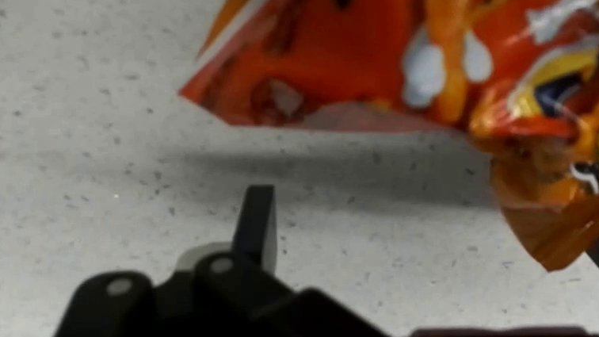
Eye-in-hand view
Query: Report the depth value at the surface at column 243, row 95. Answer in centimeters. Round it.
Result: 10
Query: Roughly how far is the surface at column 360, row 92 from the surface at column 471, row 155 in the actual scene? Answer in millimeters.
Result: 83
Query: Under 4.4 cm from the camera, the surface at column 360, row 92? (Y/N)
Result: N
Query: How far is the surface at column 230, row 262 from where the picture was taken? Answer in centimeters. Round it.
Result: 12
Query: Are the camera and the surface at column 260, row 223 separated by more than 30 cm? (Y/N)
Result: N
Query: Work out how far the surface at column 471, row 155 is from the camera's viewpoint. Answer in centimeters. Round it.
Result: 16
